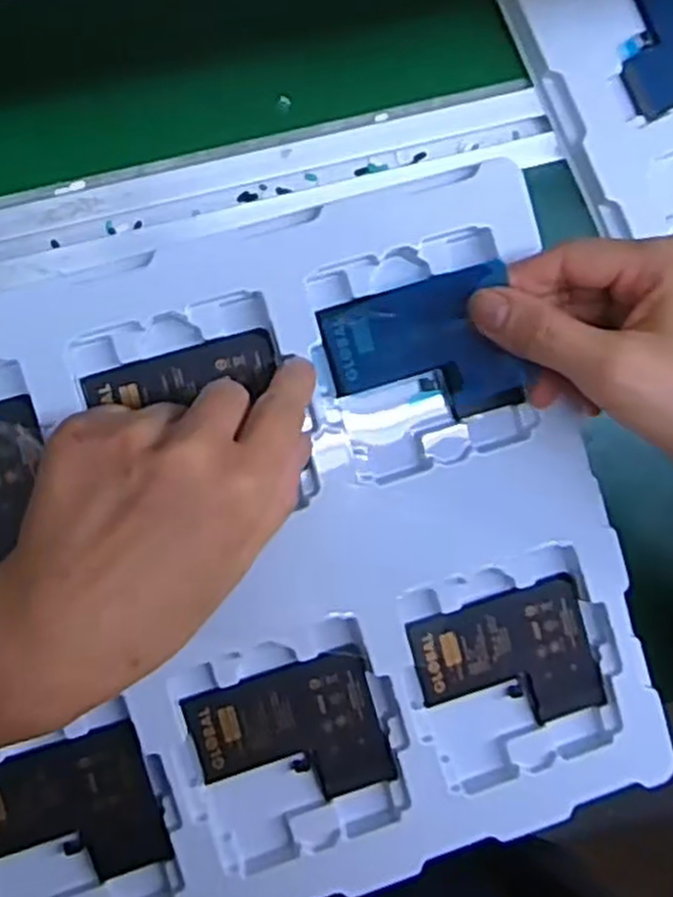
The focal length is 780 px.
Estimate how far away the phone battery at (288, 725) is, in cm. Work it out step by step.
Endpoints: (199, 763), (375, 708)
True size ≈ 7.8 cm
Apparent size = √((375 − 199)² + (763 − 708)²) = 184 px
Distance from the camera = focal length × true size / apparent size = 780 × 7.8 / 184 = 33.1 cm
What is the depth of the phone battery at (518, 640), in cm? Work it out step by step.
Endpoints: (420, 688), (588, 636)
True size ≈ 7.7 cm
Apparent size = √((588 − 420)² + (688 − 636)²) = 176 px
Distance from the camera = focal length × true size / apparent size = 780 × 7.7 / 176 = 34.1 cm
